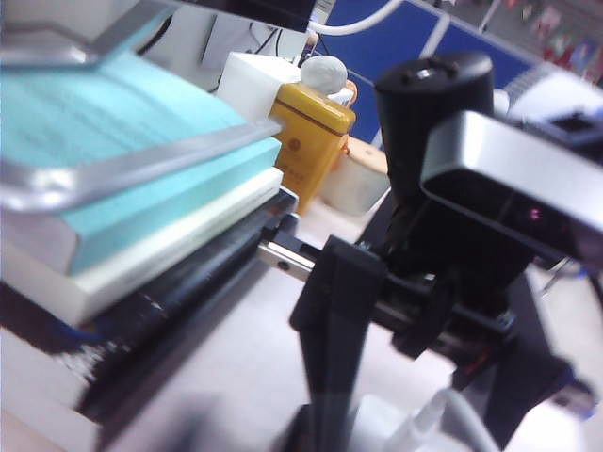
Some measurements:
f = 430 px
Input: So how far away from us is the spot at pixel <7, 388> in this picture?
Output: Around 193 mm.
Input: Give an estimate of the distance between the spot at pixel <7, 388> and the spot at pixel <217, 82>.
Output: Around 542 mm.
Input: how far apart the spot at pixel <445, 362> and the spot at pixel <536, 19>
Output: Around 4273 mm.
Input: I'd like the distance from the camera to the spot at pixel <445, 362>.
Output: Around 396 mm.
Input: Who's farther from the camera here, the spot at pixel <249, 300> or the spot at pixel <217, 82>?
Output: The spot at pixel <217, 82>.
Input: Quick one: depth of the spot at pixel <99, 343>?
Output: Around 194 mm.
